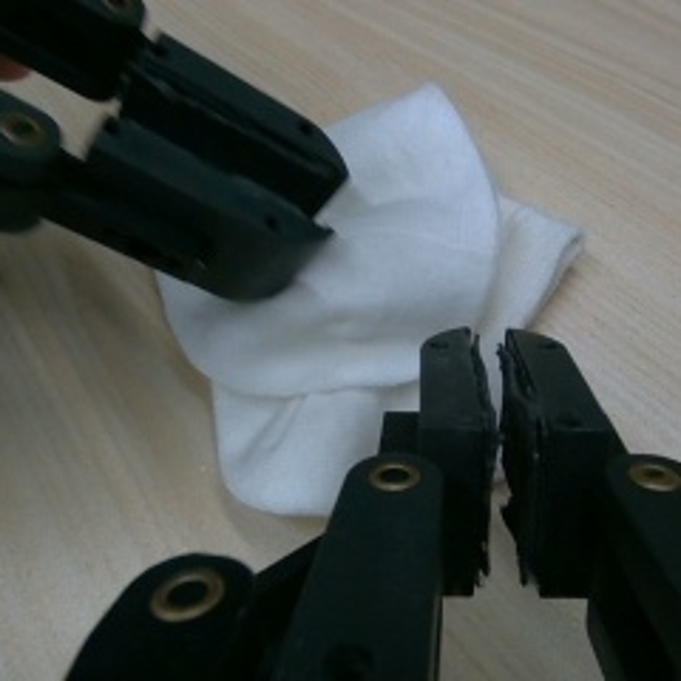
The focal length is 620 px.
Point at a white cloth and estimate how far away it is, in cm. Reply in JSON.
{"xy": [444, 259], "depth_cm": 11.6}
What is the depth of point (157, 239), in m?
0.098
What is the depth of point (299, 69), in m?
0.198
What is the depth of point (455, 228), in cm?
12.1
